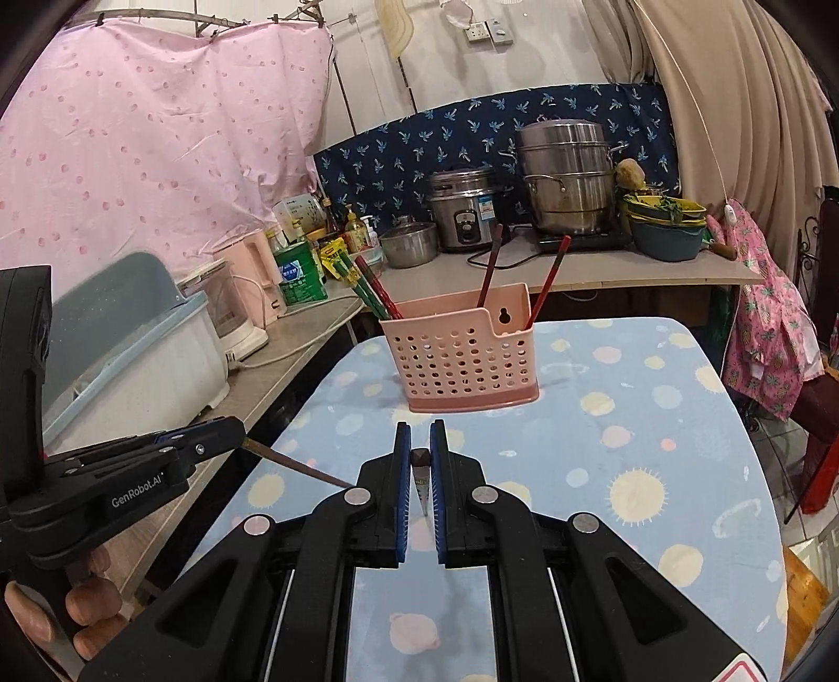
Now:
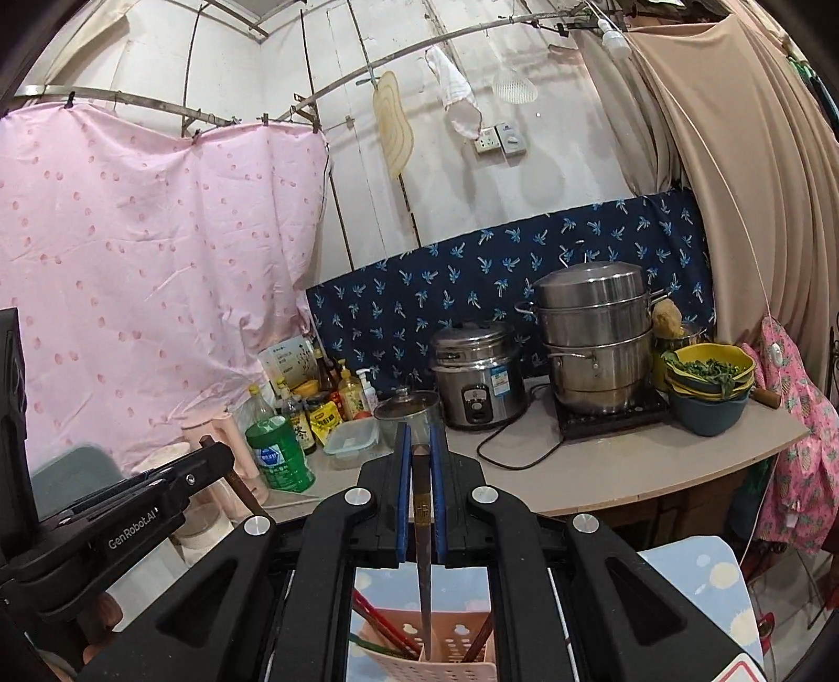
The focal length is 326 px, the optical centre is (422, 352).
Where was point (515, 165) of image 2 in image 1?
[502, 52]
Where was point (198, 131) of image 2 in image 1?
[215, 32]
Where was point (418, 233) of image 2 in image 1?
[415, 104]
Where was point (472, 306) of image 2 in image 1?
[463, 159]
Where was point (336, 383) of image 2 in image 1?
[343, 226]
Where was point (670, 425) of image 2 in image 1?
[633, 252]
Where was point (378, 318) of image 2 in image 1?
[379, 173]
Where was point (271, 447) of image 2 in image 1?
[292, 263]
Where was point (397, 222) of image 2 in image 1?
[396, 95]
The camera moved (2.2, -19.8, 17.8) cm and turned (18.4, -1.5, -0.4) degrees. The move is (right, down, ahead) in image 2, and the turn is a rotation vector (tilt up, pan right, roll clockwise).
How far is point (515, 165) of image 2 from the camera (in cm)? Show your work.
Match in image 1: (502, 52)
Lens distortion: too large to triangulate
Depth by eye ≈ 96.3 cm
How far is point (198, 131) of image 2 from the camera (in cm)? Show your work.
Match in image 1: (215, 32)
Lens distortion: too large to triangulate
Depth by eye ≈ 68.1 cm
